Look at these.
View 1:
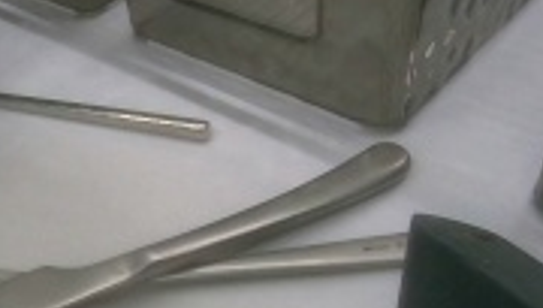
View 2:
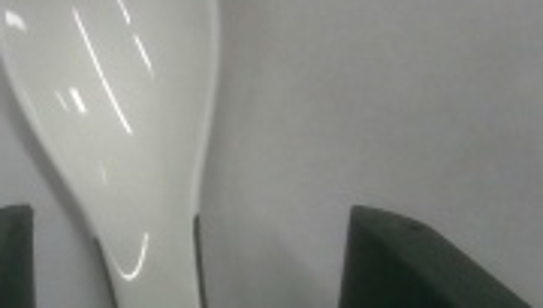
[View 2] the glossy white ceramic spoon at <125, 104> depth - 0.129 meters
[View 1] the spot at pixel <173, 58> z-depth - 0.322 meters
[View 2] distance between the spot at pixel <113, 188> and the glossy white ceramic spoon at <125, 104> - 0.017 meters
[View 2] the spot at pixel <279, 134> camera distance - 0.137 meters
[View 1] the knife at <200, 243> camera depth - 0.222 meters
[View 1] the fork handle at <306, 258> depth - 0.225 meters
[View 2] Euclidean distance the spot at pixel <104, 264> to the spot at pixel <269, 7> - 0.065 meters
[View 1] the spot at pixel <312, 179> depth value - 0.249 meters
